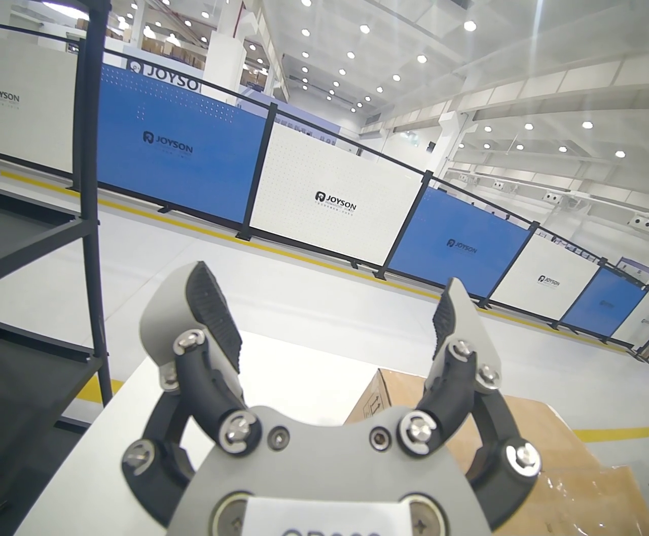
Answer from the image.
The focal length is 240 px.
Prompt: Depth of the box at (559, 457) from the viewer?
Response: 0.273 metres

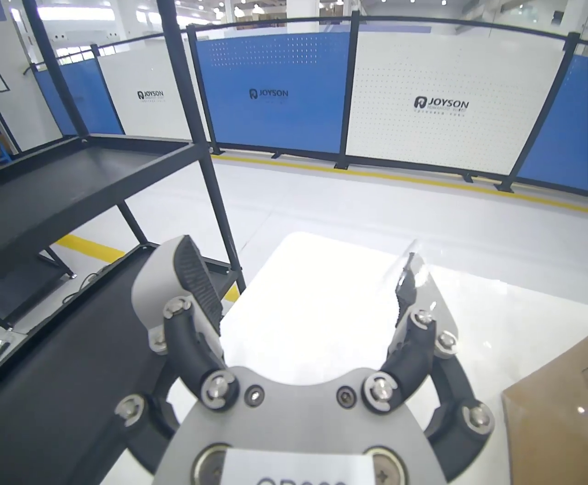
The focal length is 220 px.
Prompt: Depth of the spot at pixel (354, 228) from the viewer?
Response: 1.474 metres

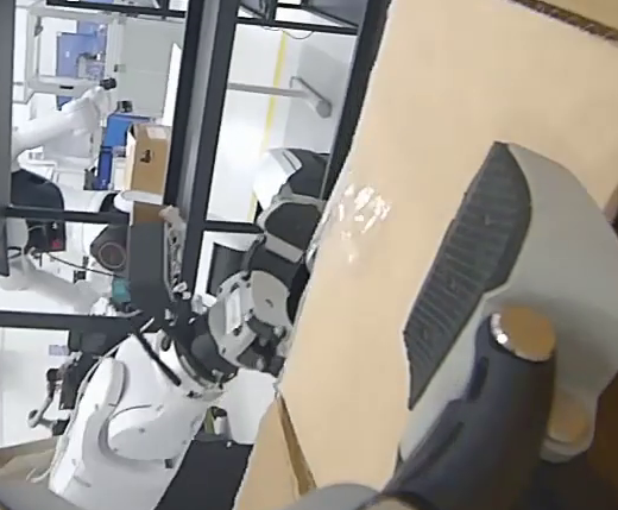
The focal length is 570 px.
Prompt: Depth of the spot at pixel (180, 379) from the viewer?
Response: 0.498 metres

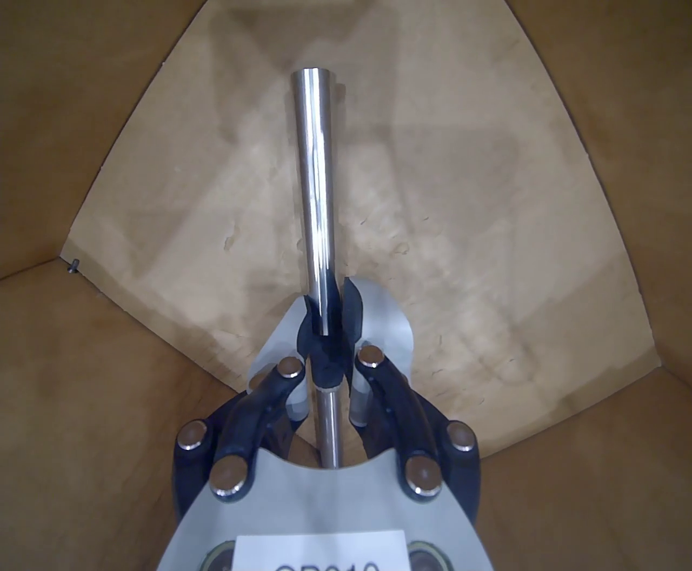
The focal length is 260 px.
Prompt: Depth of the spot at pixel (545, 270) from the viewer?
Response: 0.122 metres

